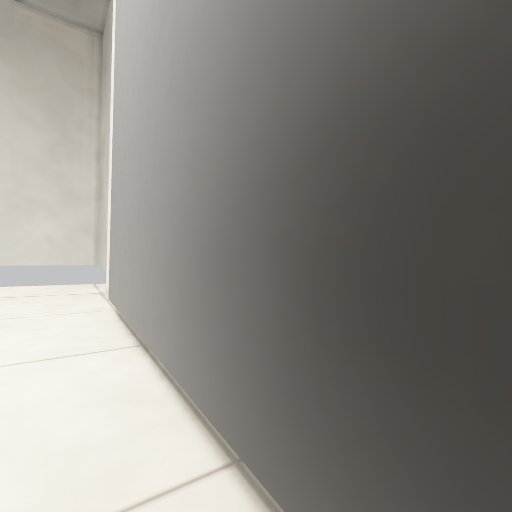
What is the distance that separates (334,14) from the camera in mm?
177

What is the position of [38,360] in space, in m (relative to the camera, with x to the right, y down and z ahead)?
(-0.444, 0.213, 0.587)

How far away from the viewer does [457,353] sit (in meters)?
0.12

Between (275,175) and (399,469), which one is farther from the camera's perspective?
(275,175)

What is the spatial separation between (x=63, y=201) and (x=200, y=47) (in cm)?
354.5

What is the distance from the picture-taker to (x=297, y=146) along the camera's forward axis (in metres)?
0.20

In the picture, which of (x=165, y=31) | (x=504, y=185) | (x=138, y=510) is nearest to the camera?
(x=504, y=185)

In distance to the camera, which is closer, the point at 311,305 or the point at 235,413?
the point at 311,305

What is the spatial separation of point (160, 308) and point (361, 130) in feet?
1.36

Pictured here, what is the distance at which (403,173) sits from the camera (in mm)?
139

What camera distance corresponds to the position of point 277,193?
22.1 centimetres

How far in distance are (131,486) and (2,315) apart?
0.96 metres

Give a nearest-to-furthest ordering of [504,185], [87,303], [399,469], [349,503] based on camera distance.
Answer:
[504,185]
[399,469]
[349,503]
[87,303]

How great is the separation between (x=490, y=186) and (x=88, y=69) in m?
4.32

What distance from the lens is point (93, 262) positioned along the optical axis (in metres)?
3.39

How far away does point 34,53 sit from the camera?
3021 millimetres

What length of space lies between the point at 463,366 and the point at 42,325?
3.359 feet

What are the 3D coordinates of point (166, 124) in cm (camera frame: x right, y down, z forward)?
(-14.5, -21.3, 46.7)

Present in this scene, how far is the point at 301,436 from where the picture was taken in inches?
7.63

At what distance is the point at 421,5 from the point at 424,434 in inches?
7.72

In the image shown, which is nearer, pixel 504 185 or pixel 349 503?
pixel 504 185

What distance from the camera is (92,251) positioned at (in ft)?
11.08

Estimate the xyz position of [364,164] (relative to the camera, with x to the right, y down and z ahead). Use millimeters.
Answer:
(59, -50, 157)
